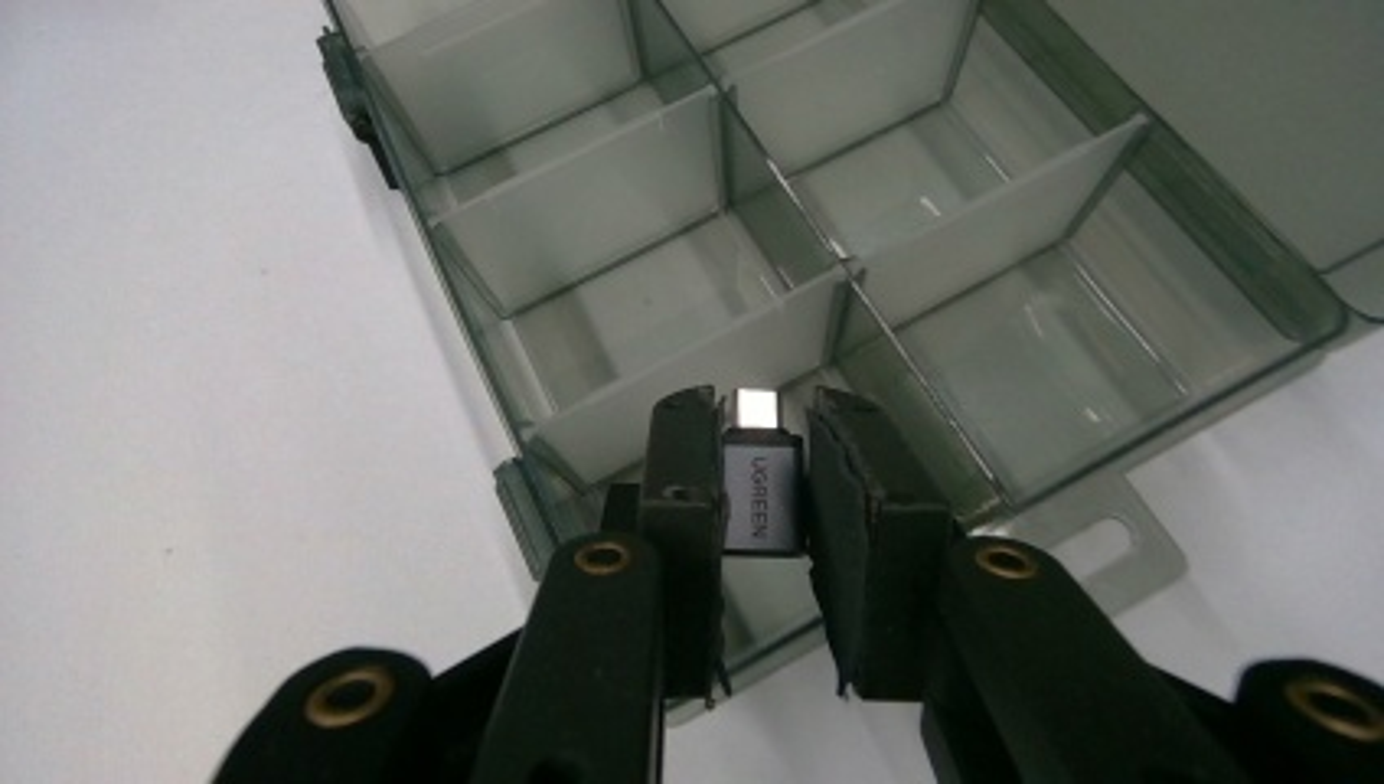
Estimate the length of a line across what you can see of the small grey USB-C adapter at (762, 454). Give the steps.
Physical size ≈ 2.2 cm
Endpoints: (762, 390), (762, 553)
Apparent size = 553 - 390 = 163 px
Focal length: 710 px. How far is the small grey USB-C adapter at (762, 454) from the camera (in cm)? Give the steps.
Distance from the camera = focal length * physical size / apparent size = 710 * 2.2 / 163 = 9.6 cm
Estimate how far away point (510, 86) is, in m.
0.175
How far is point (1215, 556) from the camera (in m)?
0.141
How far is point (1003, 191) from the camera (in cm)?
12.6
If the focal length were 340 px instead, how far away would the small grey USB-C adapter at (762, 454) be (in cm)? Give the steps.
Distance from the camera = focal length * physical size / apparent size = 340 * 2.2 / 163 = 4.6 cm
